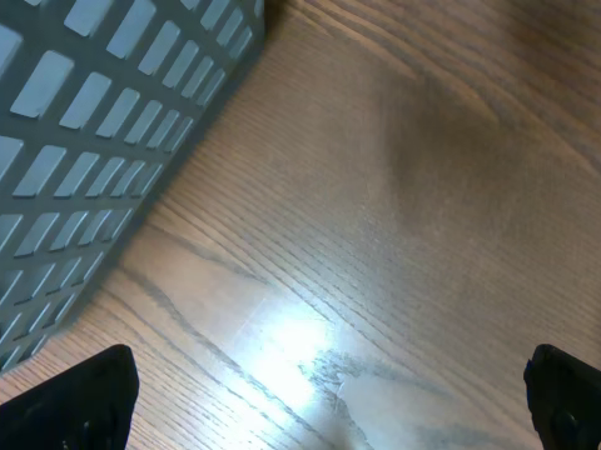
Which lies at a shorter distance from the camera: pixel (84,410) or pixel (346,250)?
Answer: pixel (84,410)
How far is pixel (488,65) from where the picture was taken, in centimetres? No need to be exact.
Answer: 28 cm
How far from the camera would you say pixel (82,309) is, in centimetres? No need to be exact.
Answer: 34 cm
